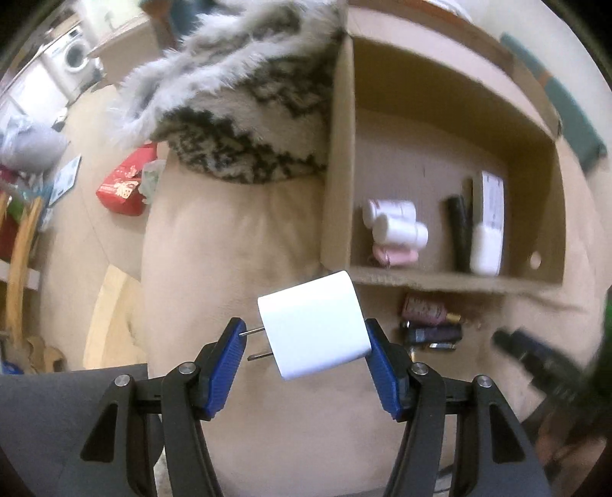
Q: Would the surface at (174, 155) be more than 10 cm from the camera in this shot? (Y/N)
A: Y
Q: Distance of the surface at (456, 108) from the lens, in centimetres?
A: The photo places the surface at (456, 108) at a depth of 17.1 cm.
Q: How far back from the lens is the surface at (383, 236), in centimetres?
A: Measured from the camera, the surface at (383, 236) is 18.4 cm away.
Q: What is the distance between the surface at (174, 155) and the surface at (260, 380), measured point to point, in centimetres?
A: Measured point to point, the surface at (174, 155) and the surface at (260, 380) are 27.5 cm apart.
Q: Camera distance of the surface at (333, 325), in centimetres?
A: Relative to the camera, the surface at (333, 325) sits at a depth of 9.1 cm.
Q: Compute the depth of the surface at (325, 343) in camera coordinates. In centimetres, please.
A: Looking through the camera, the surface at (325, 343) is about 8.9 cm away.
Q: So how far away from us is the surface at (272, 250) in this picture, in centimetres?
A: The range from the camera to the surface at (272, 250) is 21.8 cm.
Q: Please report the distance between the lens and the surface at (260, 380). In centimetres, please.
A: The surface at (260, 380) appears at a camera distance of 18.6 cm.
